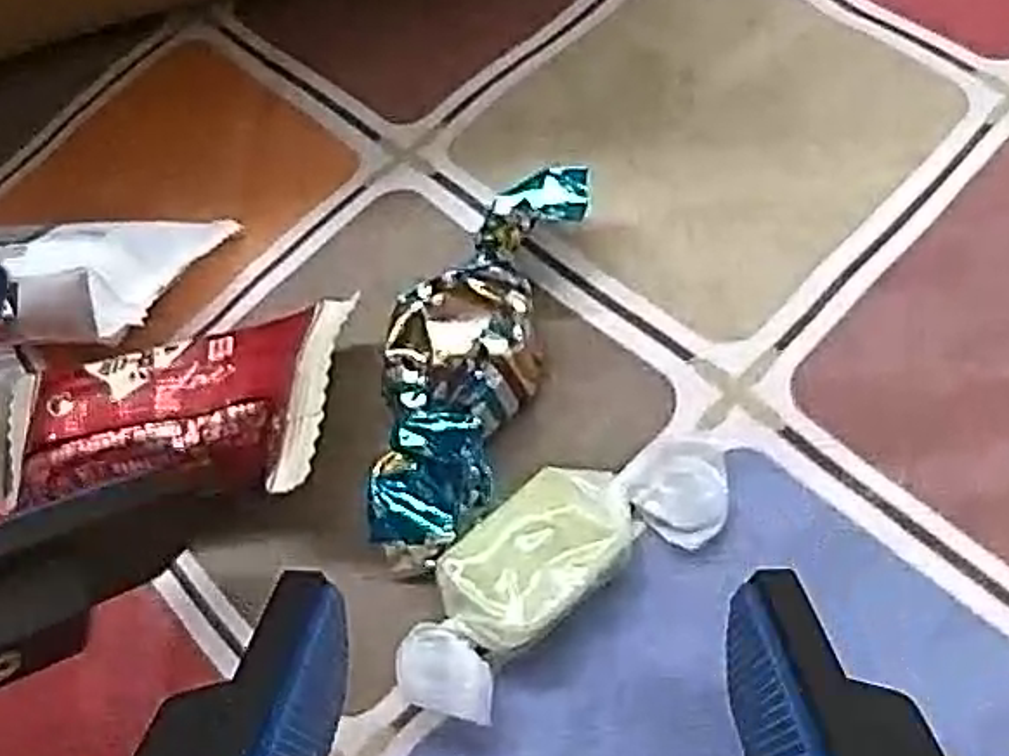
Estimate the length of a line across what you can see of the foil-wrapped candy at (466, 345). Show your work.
True span ~ 6.1 cm
Edge pixels: (402, 575), (510, 188)
Span in the image = sqrt((510 - 402)**2 + (575 - 188)**2) = 402 px
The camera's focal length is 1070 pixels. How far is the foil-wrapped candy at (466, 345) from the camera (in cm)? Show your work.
Depth = focal length * true span / span in the image = 1070 * 6.1 / 402 = 16.2 cm
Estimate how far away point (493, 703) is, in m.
0.136
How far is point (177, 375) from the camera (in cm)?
15.2
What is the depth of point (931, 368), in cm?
14.9
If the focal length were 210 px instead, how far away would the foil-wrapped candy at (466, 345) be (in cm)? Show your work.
Depth = focal length * true span / span in the image = 210 * 6.1 / 402 = 3.2 cm
